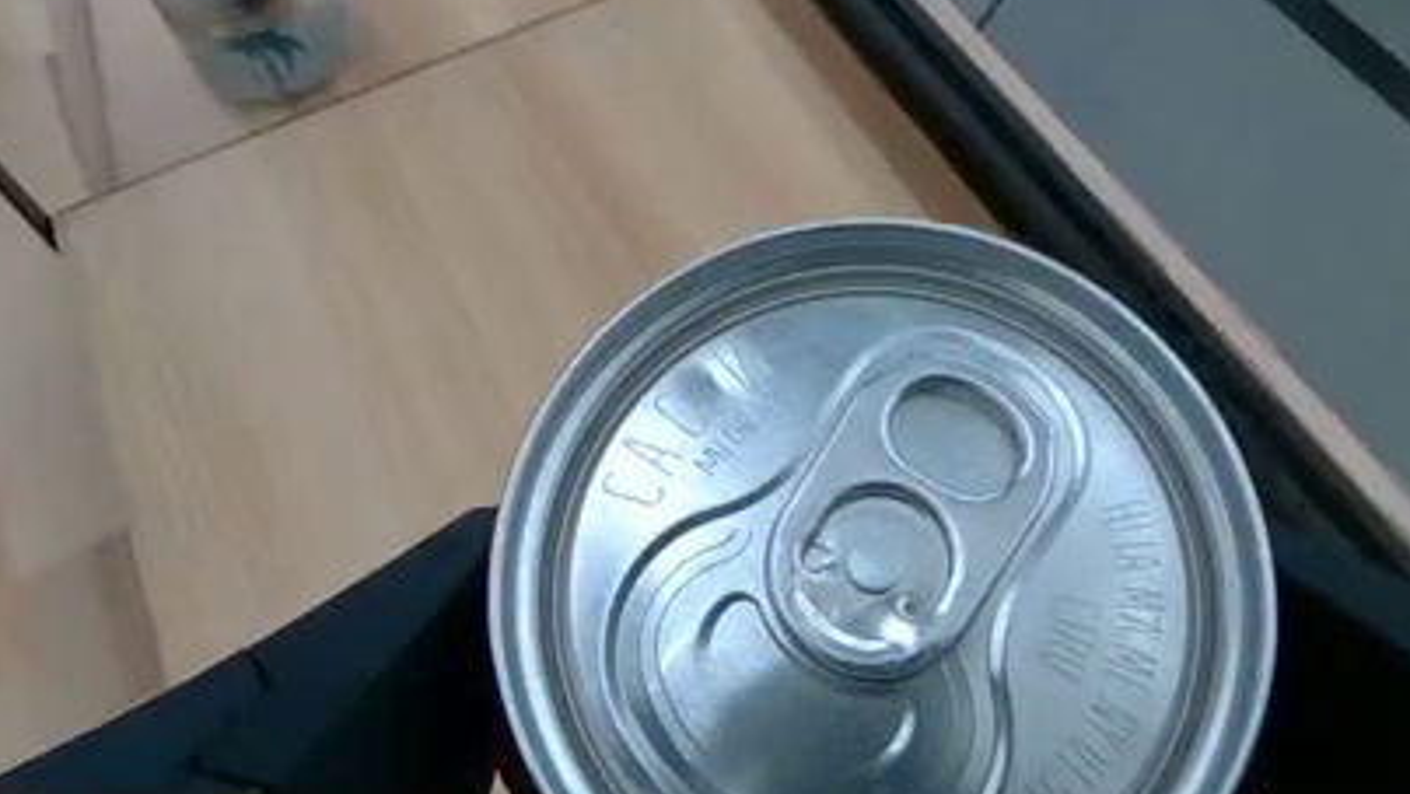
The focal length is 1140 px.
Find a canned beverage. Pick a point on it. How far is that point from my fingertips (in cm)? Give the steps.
Where the fingertips would meet: pixel (878, 549), depth ≈ 10.9 cm
Canned beverage: pixel (886, 617), depth ≈ 7.5 cm
Ahead = object depth - fingertip depth = 7.5 - 10.9 = -3.4 cm
Right of the fingertips ≈ -0.3 cm
Down from the fingertips ≈ -0.1 cm
Straight-line distance = √(ahead² + right² + down²) = √((-3.4)² + (-0.3)² + (-0.1)²) = 3.4 cm
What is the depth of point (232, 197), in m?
0.309
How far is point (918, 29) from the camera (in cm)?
37.0
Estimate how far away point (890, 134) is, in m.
0.369
